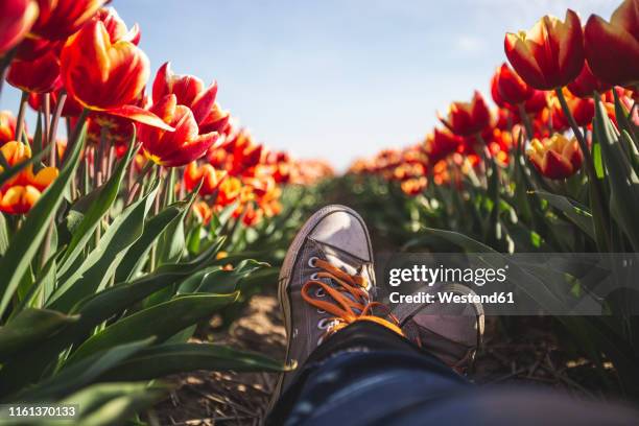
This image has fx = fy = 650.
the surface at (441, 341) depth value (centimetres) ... 67.1
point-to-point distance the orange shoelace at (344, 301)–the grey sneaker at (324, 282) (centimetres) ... 5.7
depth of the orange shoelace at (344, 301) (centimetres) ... 65.5
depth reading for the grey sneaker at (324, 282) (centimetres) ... 70.7
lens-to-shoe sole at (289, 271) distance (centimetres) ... 73.5
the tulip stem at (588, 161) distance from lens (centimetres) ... 58.7
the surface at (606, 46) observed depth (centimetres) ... 55.1
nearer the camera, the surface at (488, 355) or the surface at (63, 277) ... surface at (63, 277)
